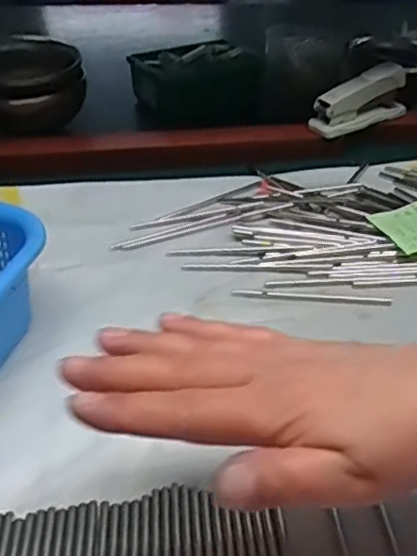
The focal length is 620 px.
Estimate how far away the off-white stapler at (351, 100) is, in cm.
66.8
